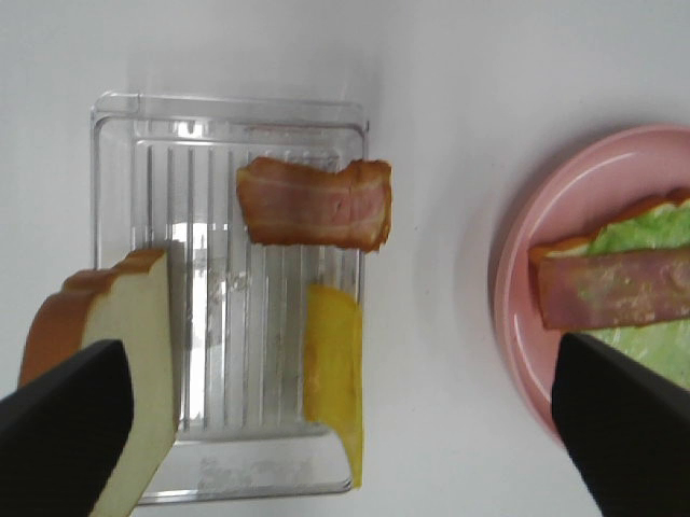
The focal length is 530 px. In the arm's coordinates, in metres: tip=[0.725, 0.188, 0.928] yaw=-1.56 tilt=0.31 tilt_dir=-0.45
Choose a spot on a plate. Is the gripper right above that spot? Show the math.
Plate: at (636, 164)
Spot straight below the gripper: (288, 259)
Offset right in the image ≈ 0.216 m
Offset up in the image ≈ 0.061 m
Image right, in the arm's axes = (cos(yaw), sin(yaw)) = (cos(-1.56), sin(-1.56)) = (0.011, -1.000)
Image up, in the arm's axes = (-sin(yaw), cos(yaw)) = (1.000, 0.011)
Move = offset right · image right + offset up · image up = 0.216 · (0.011, -1.000) + 0.061 · (1.000, 0.011) = (0.063, -0.215) m
New position = tip + move = (0.725, 0.188) + (0.063, -0.215) = (0.788, -0.027) m
Distance to move = √(0.063² + (-0.215)²) = 0.224 m
Lined up (within 0.02 m)? 0.224 ≥ 0.02, so no
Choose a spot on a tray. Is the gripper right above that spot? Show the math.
Tray: at (168, 153)
Spot straight below the gripper: (288, 259)
Offset right in the image ≈ -0.067 m
Offset up in the image ≈ 0.061 m
Image right, in the arm's axes = (cos(yaw), sin(yaw)) = (cos(-1.56), sin(-1.56)) = (0.011, -1.000)
Image up, in the arm's axes = (-sin(yaw), cos(yaw)) = (1.000, 0.011)
Move = offset right · image right + offset up · image up = -0.067 · (0.011, -1.000) + 0.061 · (1.000, 0.011) = (0.060, 0.068) m
New position = tip + move = (0.725, 0.188) + (0.060, 0.068) = (0.785, 0.256) m
Distance to move = √(0.060² + 0.068²) = 0.091 m
Lined up (within 0.02 m)? 0.091 ≥ 0.02, so no
